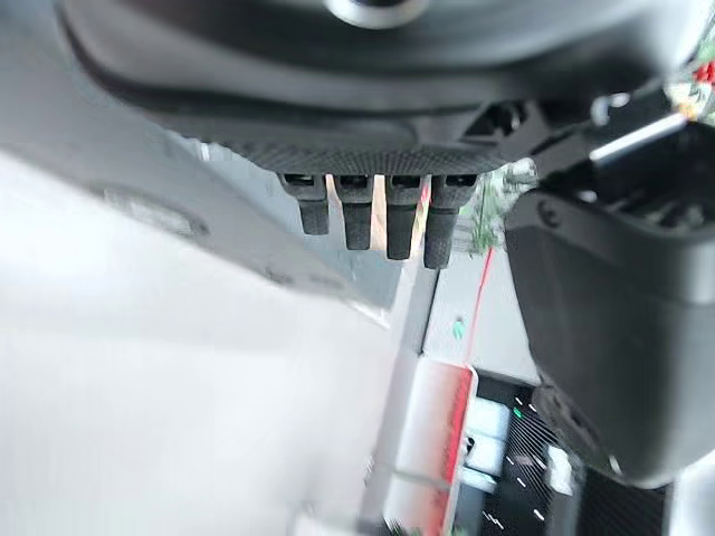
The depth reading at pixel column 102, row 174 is 18.3 inches.
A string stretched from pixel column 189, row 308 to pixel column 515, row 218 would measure 37.8 inches.
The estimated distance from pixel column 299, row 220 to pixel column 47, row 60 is 13.5 inches.
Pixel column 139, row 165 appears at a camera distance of 15.5 inches.
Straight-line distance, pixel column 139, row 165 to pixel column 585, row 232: 18.6 inches.
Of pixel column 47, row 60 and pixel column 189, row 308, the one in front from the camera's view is pixel column 47, row 60.
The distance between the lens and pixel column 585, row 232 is 2.4 inches.
